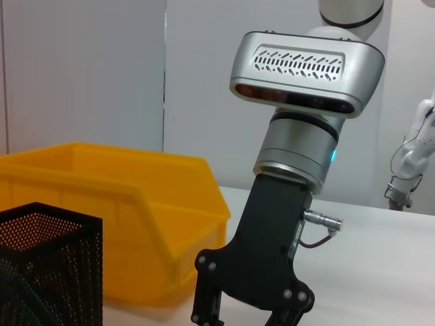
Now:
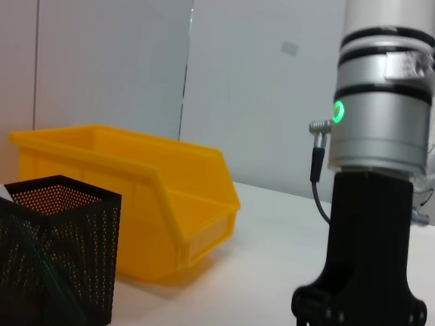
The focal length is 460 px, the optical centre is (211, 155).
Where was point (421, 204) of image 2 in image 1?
[411, 190]
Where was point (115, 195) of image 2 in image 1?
[95, 219]
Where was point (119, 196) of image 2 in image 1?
[100, 220]
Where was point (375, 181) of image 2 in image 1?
moved
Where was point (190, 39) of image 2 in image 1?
[166, 45]
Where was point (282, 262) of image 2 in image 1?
hidden
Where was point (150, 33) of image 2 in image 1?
[124, 42]
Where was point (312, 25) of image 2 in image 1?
[288, 22]
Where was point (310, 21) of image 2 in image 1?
[286, 18]
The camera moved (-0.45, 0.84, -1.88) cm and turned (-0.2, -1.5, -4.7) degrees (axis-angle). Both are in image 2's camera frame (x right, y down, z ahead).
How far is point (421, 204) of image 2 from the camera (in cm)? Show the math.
In image 1: (411, 190)
Lens distortion: small
Corrected for the turn = (411, 190) rotated by (0.2, 1.5, 4.7) degrees = (422, 206)
Shift in y = 206 − 204 = 2 px, too small to triangulate
Depth ≈ 190.1 cm
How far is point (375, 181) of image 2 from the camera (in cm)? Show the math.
In image 1: it moved, so can't triangulate
Depth ≈ 27.1 cm
